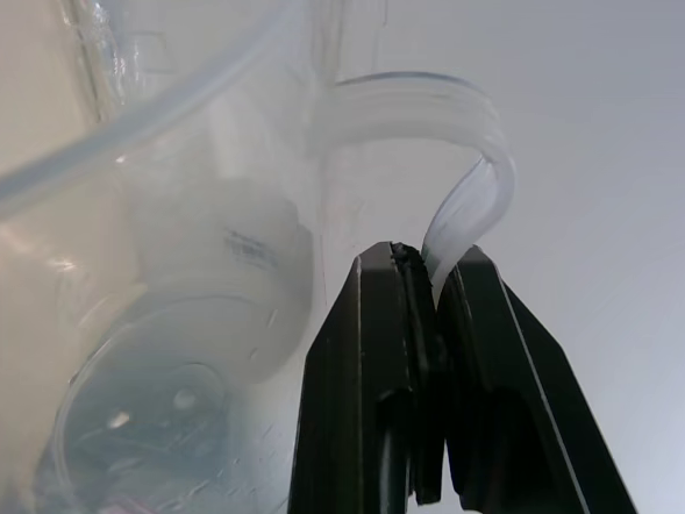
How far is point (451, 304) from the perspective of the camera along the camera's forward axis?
2.67 inches

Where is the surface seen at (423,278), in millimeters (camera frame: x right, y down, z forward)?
(13, 3, 71)

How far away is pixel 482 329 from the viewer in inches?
2.47

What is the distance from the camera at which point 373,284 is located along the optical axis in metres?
0.07

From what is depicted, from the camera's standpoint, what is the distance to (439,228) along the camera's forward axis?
7.4cm

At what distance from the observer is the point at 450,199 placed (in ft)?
0.27

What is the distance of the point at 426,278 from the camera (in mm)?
71

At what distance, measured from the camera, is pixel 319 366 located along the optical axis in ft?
0.20

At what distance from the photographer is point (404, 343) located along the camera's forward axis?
63 millimetres

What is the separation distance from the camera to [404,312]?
6.7cm
